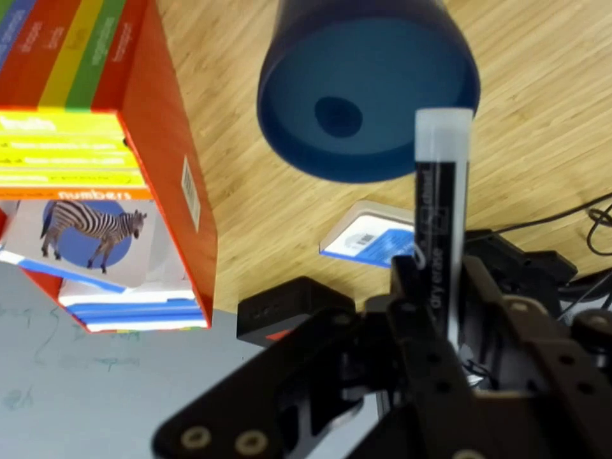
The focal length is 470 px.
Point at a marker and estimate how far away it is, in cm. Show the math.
Pixel: (441, 123)
Opposite edges: (414, 225), (464, 228)
Apparent size = √((464 − 414)² + (228 − 225)²) = 50 px
Physical size ≈ 1.6 cm
Depth = focal length × physical size / apparent size = 470 × 1.6 / 50 = 15.0 cm
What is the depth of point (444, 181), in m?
0.148
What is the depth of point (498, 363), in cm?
12.6
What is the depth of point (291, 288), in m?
0.589
